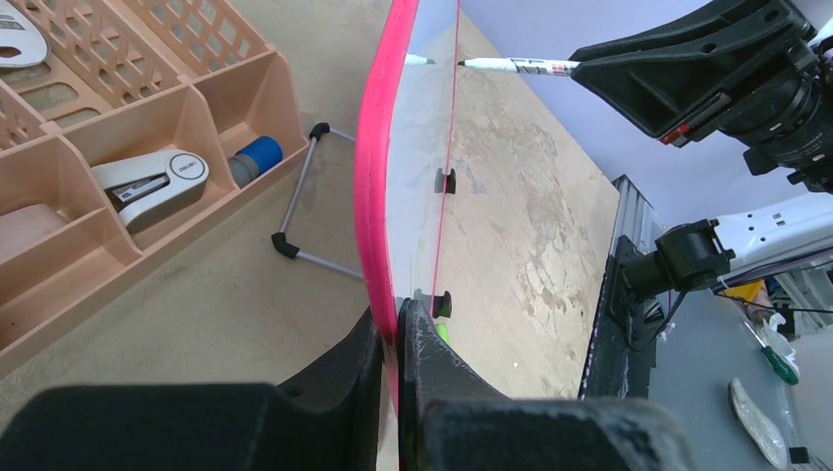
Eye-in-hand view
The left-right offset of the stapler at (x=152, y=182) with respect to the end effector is 0.162 m left.
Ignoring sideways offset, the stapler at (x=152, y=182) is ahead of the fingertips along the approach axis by 0.123 m.
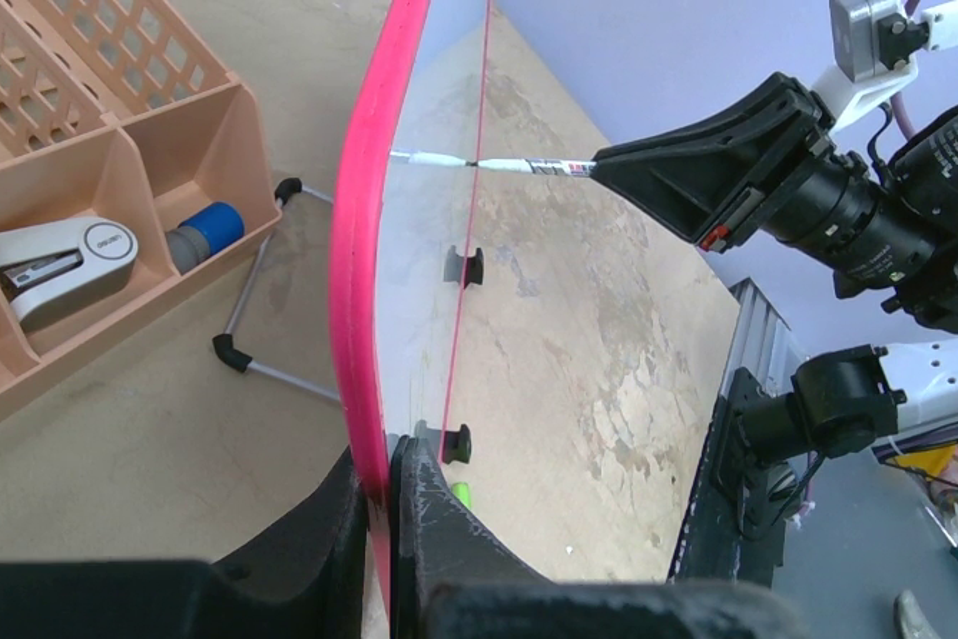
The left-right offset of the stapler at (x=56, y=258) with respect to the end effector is 0.156 m left.
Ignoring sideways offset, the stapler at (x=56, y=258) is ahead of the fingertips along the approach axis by 0.131 m.
